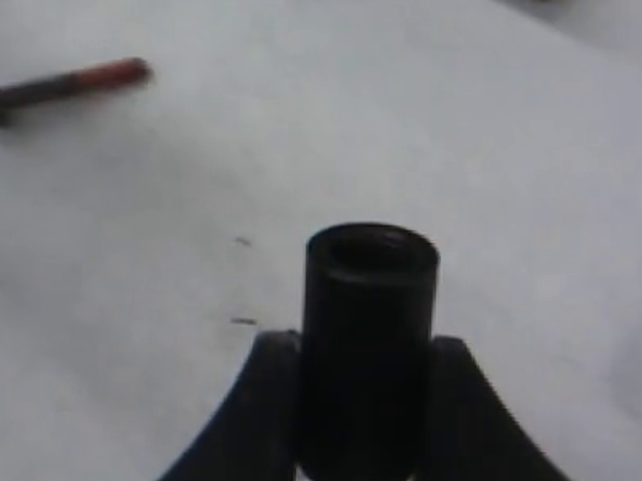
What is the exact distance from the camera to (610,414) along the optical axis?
0.855 ft

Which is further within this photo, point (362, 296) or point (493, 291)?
point (493, 291)

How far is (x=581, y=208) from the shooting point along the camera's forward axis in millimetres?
284

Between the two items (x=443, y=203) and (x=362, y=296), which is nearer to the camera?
(x=362, y=296)

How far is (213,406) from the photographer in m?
0.28

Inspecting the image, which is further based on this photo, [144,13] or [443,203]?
[144,13]

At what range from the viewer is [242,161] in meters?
0.31

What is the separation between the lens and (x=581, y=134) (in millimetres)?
293

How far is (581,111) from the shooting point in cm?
29.5

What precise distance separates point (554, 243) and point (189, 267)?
0.446 ft

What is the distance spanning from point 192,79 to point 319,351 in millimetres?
239

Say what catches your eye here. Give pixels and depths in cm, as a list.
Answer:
- gripped sleeve (369,335): 10.4 cm

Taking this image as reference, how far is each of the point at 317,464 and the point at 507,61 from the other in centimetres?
23.2

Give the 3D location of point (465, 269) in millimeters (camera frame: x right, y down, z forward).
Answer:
(53, 11, 284)

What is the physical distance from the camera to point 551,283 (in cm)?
27.7

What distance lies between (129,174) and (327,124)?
82mm

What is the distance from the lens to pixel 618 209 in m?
0.28

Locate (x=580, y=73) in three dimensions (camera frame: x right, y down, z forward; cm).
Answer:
(10.1, -6.5, 30.0)
